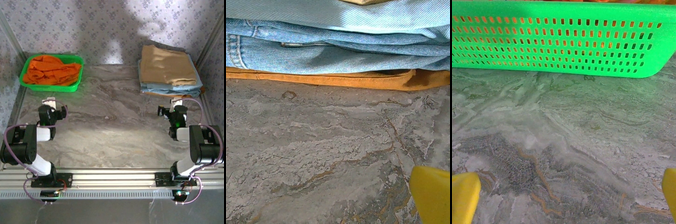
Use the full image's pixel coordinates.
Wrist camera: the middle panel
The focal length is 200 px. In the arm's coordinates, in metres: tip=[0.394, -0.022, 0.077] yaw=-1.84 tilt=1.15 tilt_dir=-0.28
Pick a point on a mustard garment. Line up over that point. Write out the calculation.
Mustard garment: pixel (351, 77)
Going straight down, the gripper lands at: (312, 207)
Error right in the image ≈ 0.040 m
Error up in the image ≈ 0.113 m
Image right, in the arm's axes = (cos(yaw), sin(yaw)) = (cos(-1.84), sin(-1.84)) = (-0.266, -0.964)
Image up, in the arm's axes = (-sin(yaw), cos(yaw)) = (0.964, -0.266)
Move = error right · image right + error up · image up = 0.040 · (-0.266, -0.964) + 0.113 · (0.964, -0.266) = (0.098, -0.069) m
Target = tip + move = (0.394, -0.022) + (0.098, -0.069) = (0.492, -0.091) m
Distance to move = √(0.098² + (-0.069)²) = 0.120 m
Lined up already (within 0.02 m)? 0.120 ≥ 0.02, so no
